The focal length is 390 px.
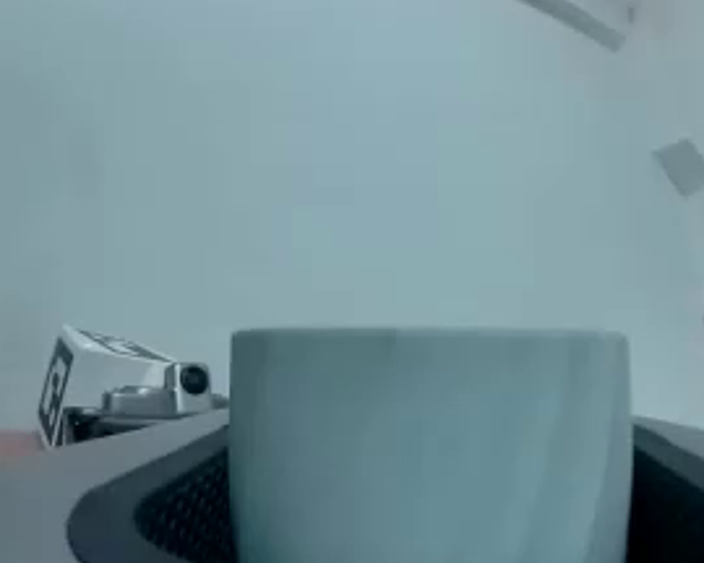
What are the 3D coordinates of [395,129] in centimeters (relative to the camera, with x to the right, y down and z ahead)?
(7.3, -28.0, 68.7)

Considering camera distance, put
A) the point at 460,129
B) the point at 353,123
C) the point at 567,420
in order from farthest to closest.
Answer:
the point at 460,129
the point at 353,123
the point at 567,420

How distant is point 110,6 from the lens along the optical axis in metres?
0.521

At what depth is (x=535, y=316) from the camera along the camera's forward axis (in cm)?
74.5

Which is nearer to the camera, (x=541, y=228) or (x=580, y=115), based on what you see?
(x=541, y=228)

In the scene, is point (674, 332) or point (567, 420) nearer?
point (567, 420)

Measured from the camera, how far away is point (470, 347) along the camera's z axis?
2.66 inches

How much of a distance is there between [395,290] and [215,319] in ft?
0.898

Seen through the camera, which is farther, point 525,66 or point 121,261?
point 525,66

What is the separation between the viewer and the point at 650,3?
103.2 centimetres

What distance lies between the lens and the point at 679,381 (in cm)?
90.0

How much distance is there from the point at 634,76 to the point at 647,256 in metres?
0.705

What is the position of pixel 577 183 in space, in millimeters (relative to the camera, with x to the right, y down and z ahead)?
(565, -236, 861)

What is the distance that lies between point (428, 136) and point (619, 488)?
728 millimetres

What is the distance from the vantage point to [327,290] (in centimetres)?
59.9

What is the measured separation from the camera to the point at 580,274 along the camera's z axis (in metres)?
0.812

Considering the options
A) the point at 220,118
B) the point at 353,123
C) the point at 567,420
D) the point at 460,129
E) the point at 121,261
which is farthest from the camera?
the point at 460,129

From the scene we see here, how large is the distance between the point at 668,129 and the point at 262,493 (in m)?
1.473

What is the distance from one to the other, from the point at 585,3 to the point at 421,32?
799 mm

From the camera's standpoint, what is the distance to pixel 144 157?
1.724 ft

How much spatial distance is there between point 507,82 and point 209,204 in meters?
0.749

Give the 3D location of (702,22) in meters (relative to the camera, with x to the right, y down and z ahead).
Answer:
(1.257, -0.922, 0.870)

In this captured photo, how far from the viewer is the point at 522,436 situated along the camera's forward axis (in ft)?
0.222
